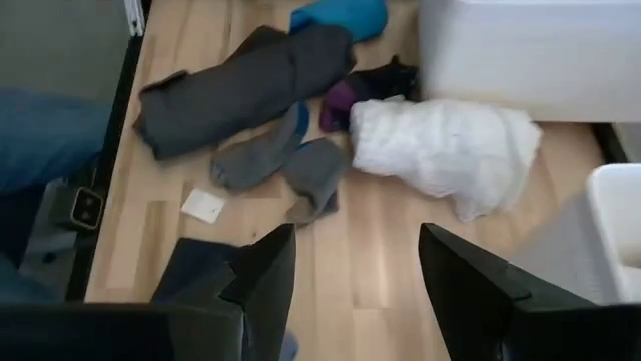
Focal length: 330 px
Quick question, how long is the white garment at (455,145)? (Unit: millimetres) Probably 223 millimetres.
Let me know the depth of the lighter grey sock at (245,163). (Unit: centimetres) Approximately 43.4 centimetres.
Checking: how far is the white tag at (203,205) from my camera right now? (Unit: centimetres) It's roughly 43.0 centimetres from the lens.
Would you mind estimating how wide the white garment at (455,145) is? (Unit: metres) That'd be about 0.122 metres.
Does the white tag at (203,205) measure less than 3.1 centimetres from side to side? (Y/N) N
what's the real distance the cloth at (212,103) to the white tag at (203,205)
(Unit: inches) roughly 5.2 inches
